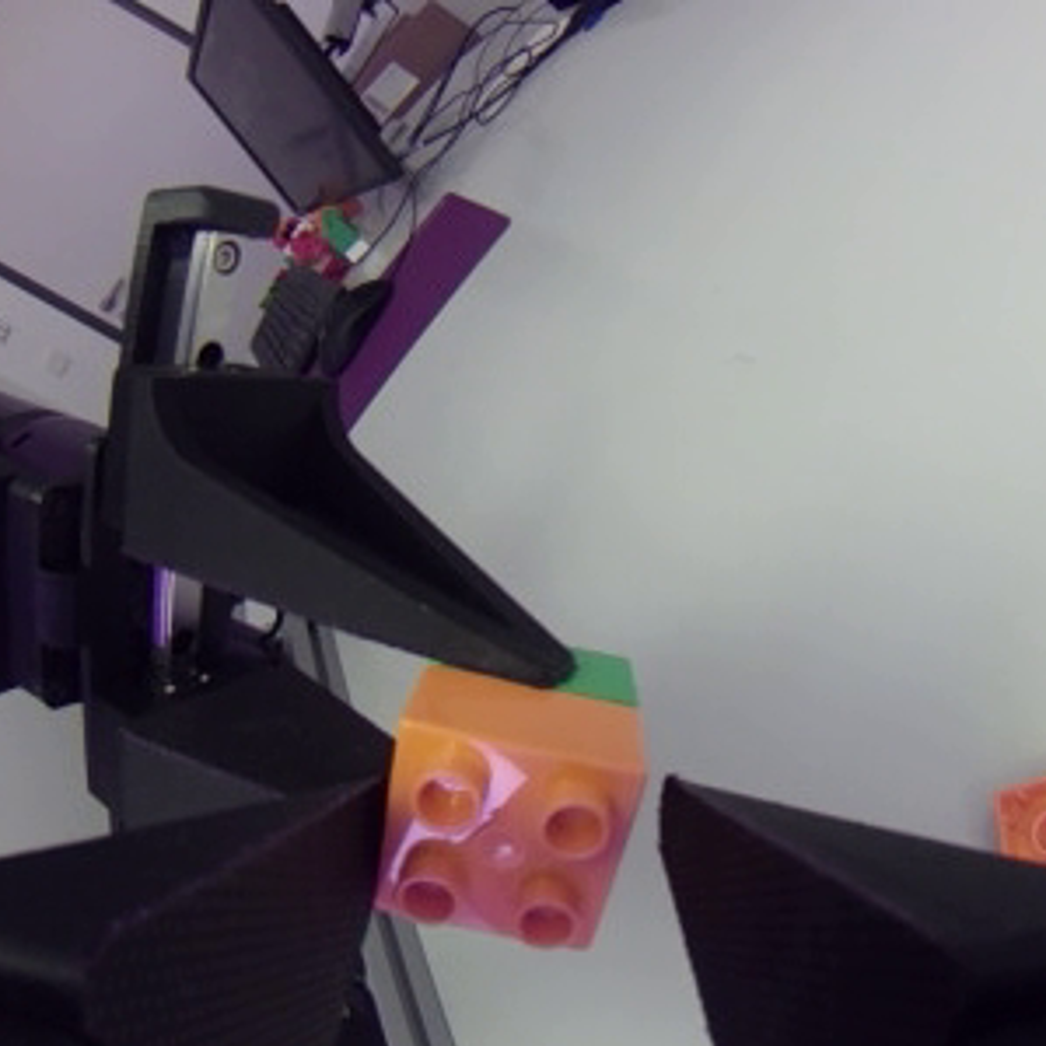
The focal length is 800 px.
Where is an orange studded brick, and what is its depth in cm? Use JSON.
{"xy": [505, 813], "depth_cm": 9.7}
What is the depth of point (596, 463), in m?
0.428
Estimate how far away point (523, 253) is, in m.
0.625
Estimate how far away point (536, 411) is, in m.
0.500
